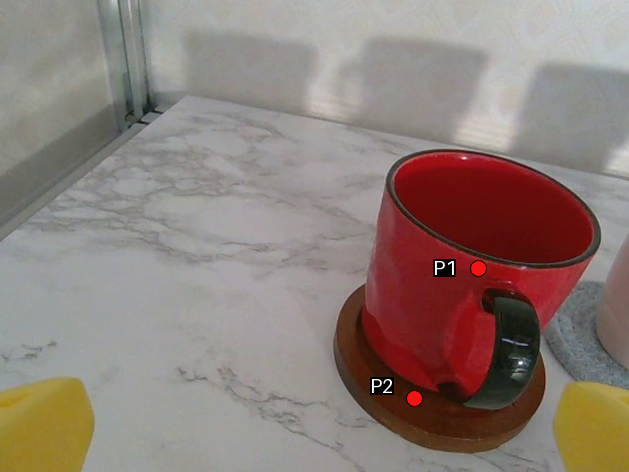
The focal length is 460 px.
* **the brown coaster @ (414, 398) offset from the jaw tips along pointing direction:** 9 cm.
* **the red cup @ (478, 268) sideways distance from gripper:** Right by 5 cm.
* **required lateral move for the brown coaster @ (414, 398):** Right.
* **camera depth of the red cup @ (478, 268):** 16 cm.
